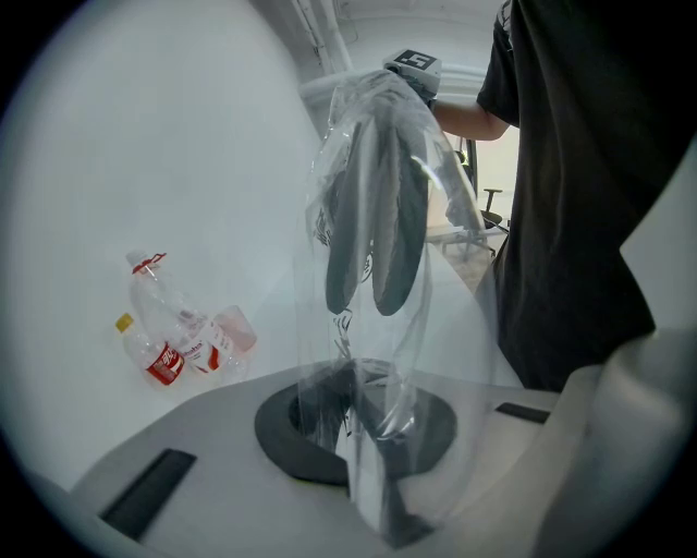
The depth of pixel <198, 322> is 23.4 cm.
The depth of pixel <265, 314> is 45.0 cm.
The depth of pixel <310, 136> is 120.9 cm.
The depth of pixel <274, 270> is 58.6 cm.
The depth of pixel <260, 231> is 52.3 cm.
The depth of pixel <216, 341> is 23.4 cm.
